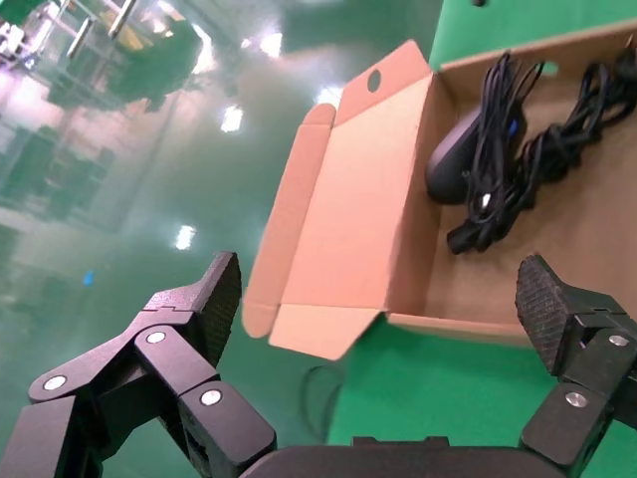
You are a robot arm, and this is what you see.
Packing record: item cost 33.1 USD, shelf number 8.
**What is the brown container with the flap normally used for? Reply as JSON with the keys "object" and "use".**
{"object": "cardboard box", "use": "packing, storing or shipping items"}

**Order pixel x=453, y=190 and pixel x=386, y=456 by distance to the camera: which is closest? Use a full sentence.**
Weighing pixel x=453, y=190 against pixel x=386, y=456 for camera distance, the nearer is pixel x=386, y=456.

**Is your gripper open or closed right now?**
It is open

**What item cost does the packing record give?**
33.1 USD

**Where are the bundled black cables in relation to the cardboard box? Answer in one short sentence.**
The bundled black cables are inside the cardboard box.

